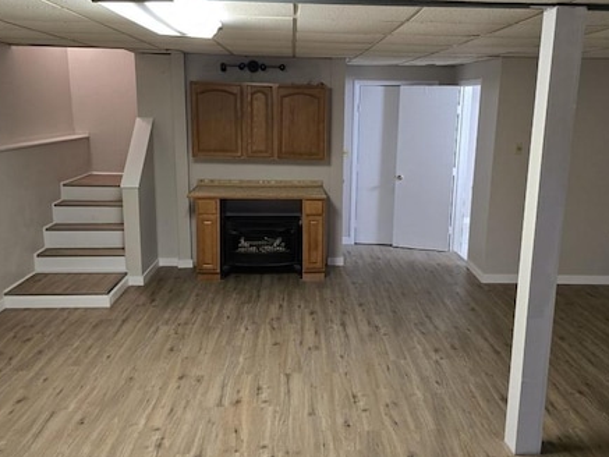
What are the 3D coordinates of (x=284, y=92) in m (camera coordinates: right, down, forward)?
(-0.20, -1.42, 5.91)

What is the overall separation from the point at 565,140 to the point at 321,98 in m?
3.62

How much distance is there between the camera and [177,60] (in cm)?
595

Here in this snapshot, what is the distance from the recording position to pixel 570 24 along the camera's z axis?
8.33 ft

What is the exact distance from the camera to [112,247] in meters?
5.97

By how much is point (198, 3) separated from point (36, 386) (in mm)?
2637

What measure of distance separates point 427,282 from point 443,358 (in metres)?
1.94

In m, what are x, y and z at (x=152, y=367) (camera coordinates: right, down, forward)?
(-1.06, 0.98, 4.03)

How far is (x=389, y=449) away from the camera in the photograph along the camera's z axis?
3053mm

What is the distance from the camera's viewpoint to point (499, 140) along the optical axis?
562 centimetres

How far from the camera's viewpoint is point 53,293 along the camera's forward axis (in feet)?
17.0

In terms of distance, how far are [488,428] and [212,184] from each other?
403cm

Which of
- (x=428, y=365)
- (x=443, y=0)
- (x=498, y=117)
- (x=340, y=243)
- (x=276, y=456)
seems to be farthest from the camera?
(x=340, y=243)

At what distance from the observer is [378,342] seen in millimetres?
4462

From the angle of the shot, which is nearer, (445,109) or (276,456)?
(276,456)

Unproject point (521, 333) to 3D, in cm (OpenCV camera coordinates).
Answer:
(113, 55, 288)

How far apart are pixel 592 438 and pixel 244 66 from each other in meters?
4.72

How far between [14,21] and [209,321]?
2.63m

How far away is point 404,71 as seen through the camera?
23.8ft

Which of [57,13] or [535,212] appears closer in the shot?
[535,212]

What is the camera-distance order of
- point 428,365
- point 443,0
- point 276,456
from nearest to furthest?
point 443,0 → point 276,456 → point 428,365

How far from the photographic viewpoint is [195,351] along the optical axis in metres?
4.29

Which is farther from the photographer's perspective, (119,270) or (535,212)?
(119,270)
